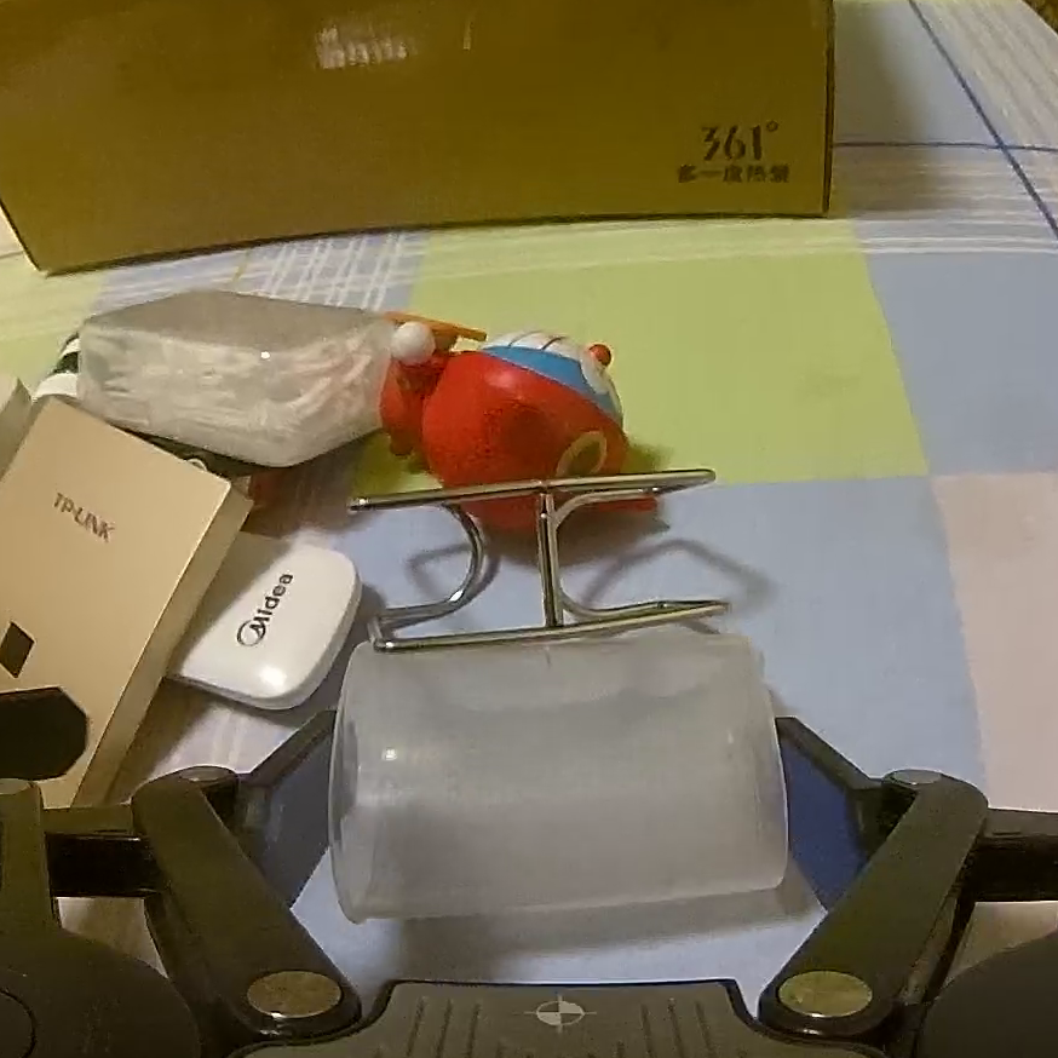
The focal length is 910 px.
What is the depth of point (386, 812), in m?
0.120
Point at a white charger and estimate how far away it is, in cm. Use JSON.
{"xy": [268, 632], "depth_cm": 18.9}
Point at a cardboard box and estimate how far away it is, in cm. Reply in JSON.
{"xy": [536, 4], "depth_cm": 23.6}
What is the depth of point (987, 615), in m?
0.181
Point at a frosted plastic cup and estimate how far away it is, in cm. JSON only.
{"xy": [530, 775], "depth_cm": 12.2}
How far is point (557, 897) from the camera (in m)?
0.122
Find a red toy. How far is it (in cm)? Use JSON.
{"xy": [510, 408], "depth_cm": 18.2}
